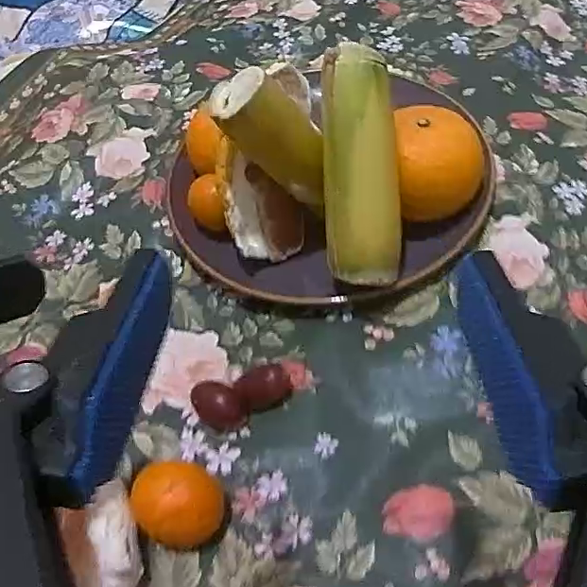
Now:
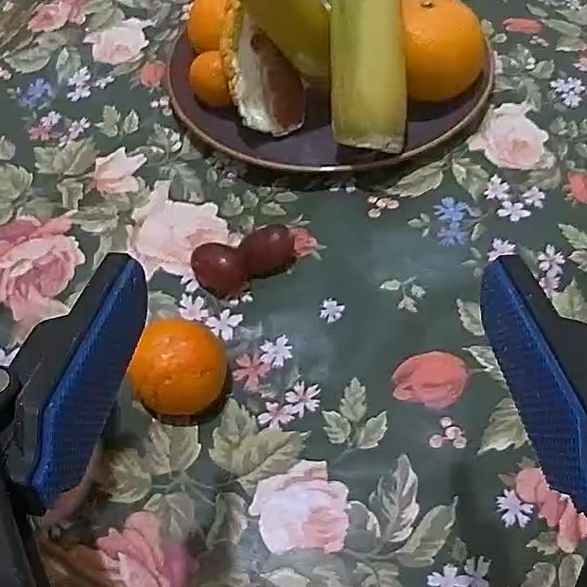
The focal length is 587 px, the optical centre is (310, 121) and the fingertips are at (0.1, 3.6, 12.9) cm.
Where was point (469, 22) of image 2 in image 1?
[467, 137]
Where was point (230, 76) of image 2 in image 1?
[225, 207]
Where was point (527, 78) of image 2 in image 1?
[530, 185]
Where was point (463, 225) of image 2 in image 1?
[457, 355]
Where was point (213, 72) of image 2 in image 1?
[210, 198]
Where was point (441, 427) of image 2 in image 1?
[427, 559]
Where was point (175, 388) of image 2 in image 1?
[176, 526]
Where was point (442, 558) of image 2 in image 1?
out of view
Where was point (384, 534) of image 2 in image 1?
out of view
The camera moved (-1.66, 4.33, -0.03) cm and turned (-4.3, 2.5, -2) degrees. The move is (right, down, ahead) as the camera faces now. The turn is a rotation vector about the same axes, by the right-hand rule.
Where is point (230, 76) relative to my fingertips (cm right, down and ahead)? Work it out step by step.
Same point in image 1: (225, 207)
Lens distortion: small
With the camera's turn undone = (225, 207) rotated by (4.3, -2.5, 2) degrees = (197, 159)
Shift in y = 159 - 76 = 83 px
Pixels from centre = 159 - 121 = 38 px
Depth = (focal length * move down - pixels from centre * move ahead) / shift = (587 * 4.33 - 38 * (-0.03)) / 83 = (2541.71 - (-1.14)) / 83 = 2542.85 / 83 = 30.6 cm
Right of the camera = (x - centre x) * depth / focal length = (230 - 310) * 30.6 / 587 = -4.2 cm
Down from the camera = (y - centre y) * depth / focal length = (76 - 121) * 30.6 / 587 = -2.3 cm
From the fingertips = (right, down, depth) - fingertips = (-4.2, -2.3, 30.6) - (0.1, 3.6, 12.9) = (-4.3, -5.9, 17.7) cm
Would the fingertips close on that exact spot? no
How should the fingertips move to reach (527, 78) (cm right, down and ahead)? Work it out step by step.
Same point in image 1: (530, 185)
Lens distortion: too large to triangulate
Depth by eye ≈ 33.7 cm
Right of the camera ≈ 13.2 cm
Down from the camera ≈ -2.6 cm
From the fingertips = (right, down, depth) - fingertips = (13.2, -2.6, 33.7) - (0.1, 3.6, 12.9) = (13.1, -6.2, 20.8) cm
Would the fingertips close on that exact spot? no
